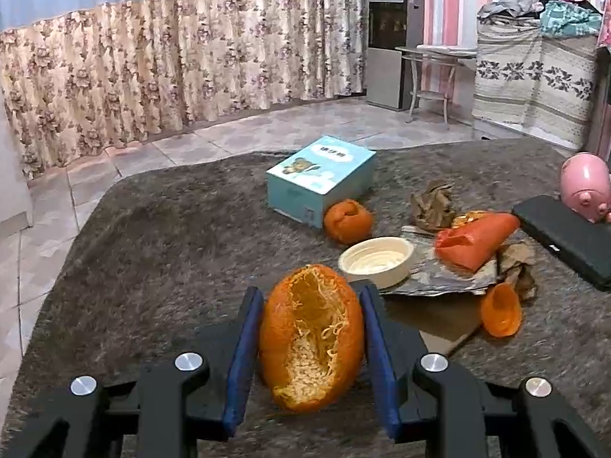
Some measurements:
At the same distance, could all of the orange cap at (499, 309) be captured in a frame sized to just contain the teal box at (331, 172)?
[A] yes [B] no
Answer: A
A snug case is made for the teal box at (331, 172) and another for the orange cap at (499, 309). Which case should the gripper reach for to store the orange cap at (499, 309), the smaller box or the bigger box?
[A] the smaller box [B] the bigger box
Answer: A
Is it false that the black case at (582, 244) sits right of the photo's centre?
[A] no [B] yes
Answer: A
